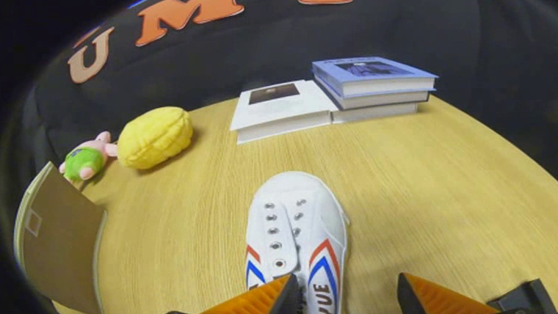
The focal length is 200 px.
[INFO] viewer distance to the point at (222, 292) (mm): 154
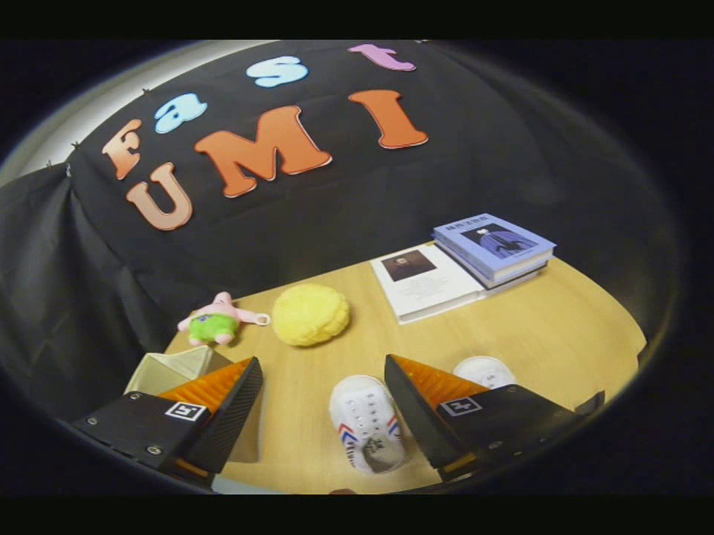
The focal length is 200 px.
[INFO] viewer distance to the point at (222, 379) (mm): 87
